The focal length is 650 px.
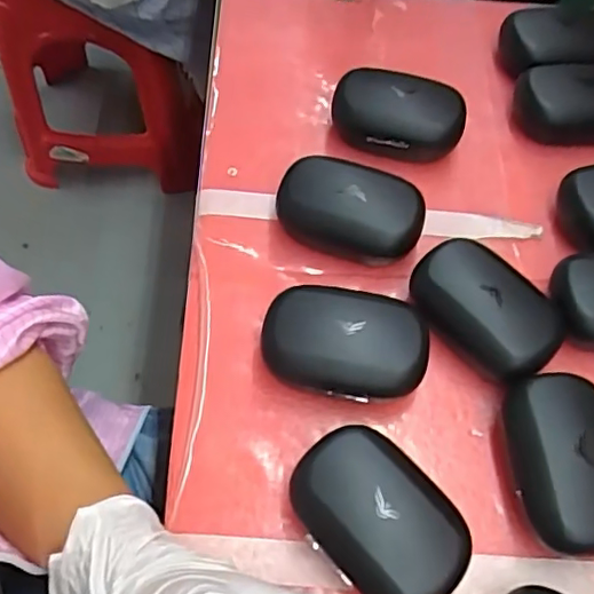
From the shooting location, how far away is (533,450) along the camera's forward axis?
30.8 centimetres

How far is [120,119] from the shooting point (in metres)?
1.659

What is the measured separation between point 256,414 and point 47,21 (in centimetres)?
97.2

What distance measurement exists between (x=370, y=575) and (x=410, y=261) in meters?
0.181

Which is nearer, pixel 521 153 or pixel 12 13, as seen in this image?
pixel 521 153

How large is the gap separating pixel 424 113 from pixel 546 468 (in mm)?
230

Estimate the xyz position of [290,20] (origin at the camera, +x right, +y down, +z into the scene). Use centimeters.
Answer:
(-0.5, -21.6, 50.5)

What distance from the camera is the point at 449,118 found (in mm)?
412

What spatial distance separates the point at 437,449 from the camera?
0.342 metres

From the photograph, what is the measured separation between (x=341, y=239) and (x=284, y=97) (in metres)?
0.144

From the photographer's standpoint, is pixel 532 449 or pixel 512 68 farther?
pixel 512 68

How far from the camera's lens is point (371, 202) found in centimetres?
37.2

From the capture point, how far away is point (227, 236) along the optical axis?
40.8 centimetres

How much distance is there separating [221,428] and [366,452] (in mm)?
82

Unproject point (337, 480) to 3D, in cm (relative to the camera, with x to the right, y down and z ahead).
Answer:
(1.8, 8.2, 29.3)

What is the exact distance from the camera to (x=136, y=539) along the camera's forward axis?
275 mm

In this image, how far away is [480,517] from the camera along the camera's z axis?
32.4 centimetres

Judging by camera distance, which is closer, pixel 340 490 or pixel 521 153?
pixel 340 490

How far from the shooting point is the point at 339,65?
468mm

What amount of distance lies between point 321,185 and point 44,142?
107.4 cm

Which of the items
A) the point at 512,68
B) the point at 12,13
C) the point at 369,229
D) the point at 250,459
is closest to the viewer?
the point at 250,459

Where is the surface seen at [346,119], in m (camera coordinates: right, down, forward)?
(0.033, -0.118, 0.428)

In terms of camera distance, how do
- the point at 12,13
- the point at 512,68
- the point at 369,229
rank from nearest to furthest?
1. the point at 369,229
2. the point at 512,68
3. the point at 12,13
